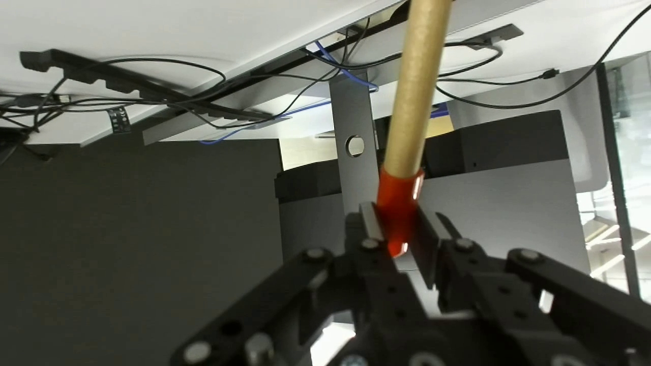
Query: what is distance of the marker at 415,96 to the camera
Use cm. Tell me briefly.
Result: Seen from the camera, the marker at 415,96 lies at a depth of 13.6 cm.
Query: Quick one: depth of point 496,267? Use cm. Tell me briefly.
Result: The range from the camera to point 496,267 is 11.8 cm.
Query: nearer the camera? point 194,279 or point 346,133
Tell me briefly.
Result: Between point 194,279 and point 346,133, the one more in the foreground is point 346,133.
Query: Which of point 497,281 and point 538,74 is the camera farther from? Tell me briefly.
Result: Between point 497,281 and point 538,74, the greater distance from the camera belongs to point 538,74.
